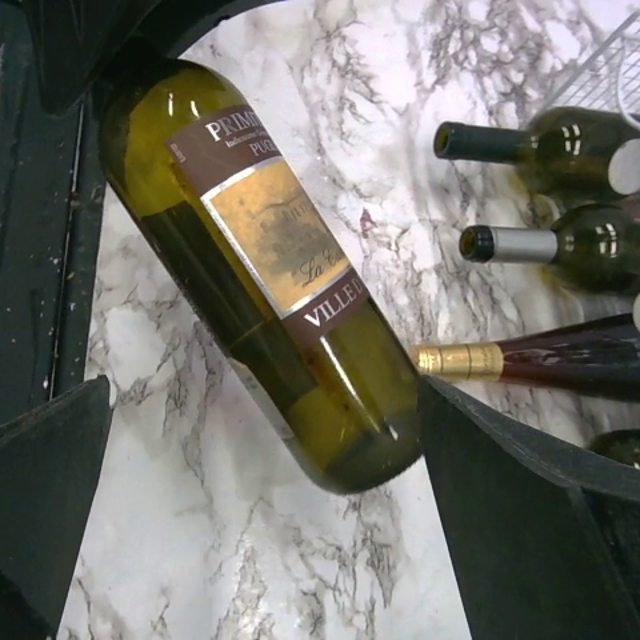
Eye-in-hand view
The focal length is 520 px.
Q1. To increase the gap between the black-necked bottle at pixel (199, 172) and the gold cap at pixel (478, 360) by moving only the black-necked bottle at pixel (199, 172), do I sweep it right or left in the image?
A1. left

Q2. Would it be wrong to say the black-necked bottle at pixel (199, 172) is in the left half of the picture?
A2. no

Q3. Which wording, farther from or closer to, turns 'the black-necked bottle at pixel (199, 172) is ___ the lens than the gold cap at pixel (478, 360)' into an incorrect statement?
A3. farther from

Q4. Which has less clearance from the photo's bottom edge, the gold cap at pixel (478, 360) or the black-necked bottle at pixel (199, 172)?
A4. the gold cap

